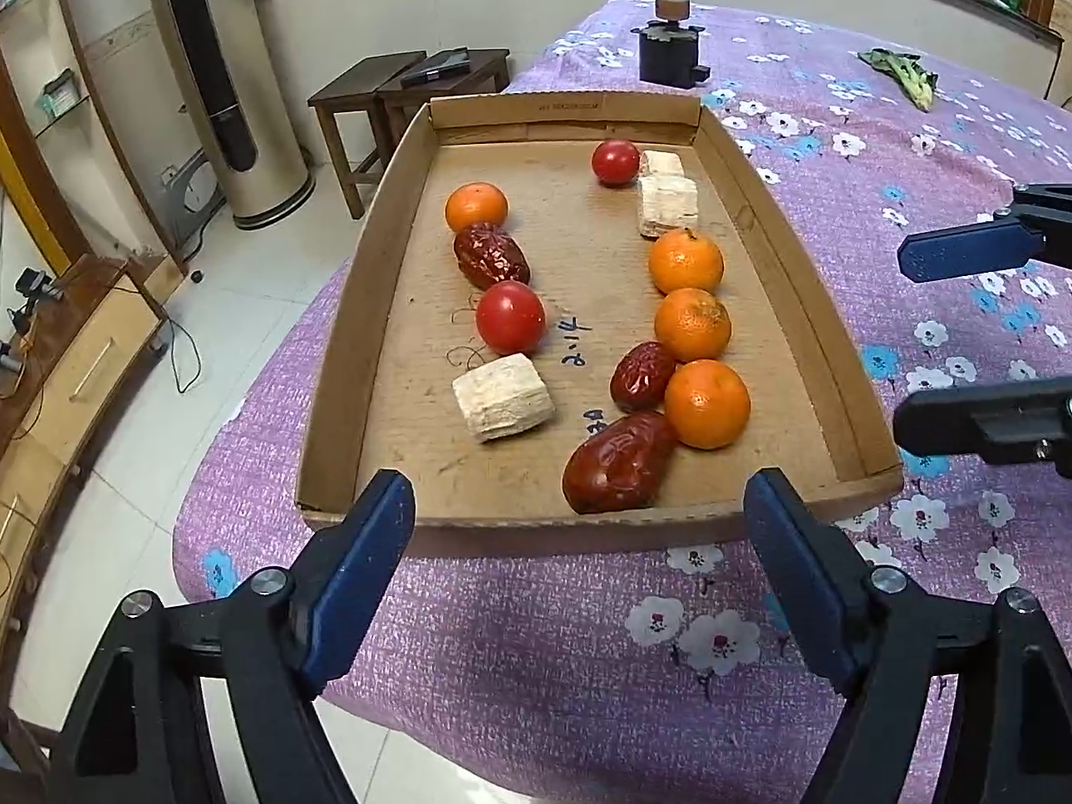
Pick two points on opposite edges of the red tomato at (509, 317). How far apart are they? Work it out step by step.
Real size ~ 2.8 cm
Edges: (475, 321), (544, 313)
Size in the image = sqrt((544 - 475)**2 + (321 - 313)**2) = 69 px
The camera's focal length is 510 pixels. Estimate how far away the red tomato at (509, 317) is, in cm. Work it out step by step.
Distance from the camera = focal length * real size / size in the image = 510 * 2.8 / 69 = 20.7 cm
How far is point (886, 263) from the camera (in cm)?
27.5
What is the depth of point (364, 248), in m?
0.222
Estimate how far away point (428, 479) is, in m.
0.184
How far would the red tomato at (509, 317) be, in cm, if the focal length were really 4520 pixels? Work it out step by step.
Distance from the camera = focal length * real size / size in the image = 4520 * 2.8 / 69 = 183.4 cm
